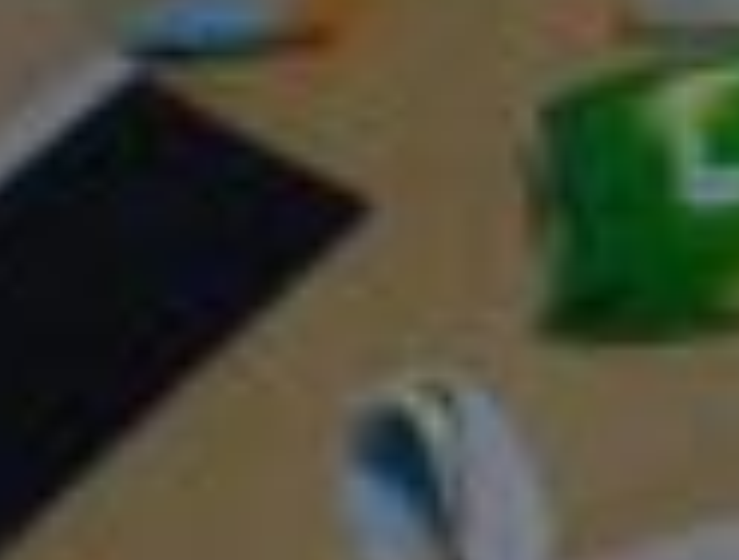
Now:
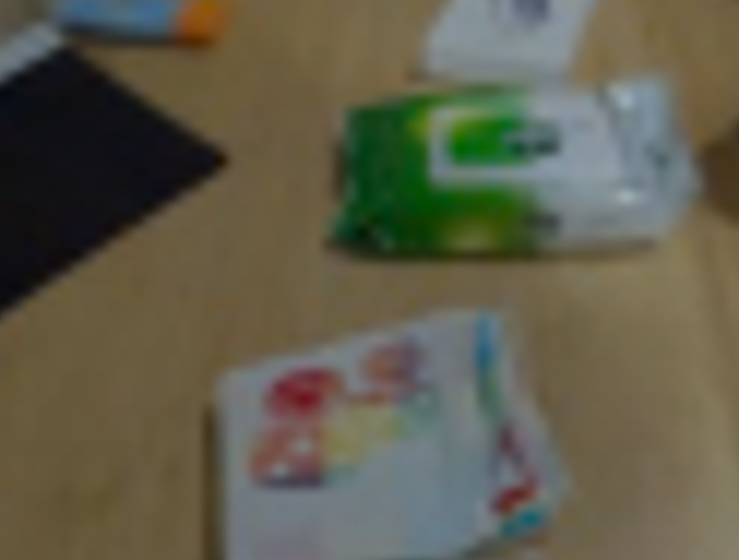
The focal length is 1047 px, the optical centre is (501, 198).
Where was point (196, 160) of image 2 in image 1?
[325, 215]
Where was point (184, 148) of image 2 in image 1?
[307, 200]
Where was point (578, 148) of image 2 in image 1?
out of view
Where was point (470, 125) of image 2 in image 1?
[730, 99]
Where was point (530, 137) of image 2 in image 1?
out of view
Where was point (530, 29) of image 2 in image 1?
out of view
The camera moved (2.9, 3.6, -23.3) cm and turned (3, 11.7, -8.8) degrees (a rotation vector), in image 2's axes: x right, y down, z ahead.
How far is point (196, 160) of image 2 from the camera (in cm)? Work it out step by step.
In image 1: (325, 215)
Lens distortion: too large to triangulate
Depth by eye ≈ 66.8 cm
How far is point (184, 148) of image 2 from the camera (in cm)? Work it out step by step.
In image 1: (307, 200)
Lens distortion: too large to triangulate
Depth by eye ≈ 67.6 cm
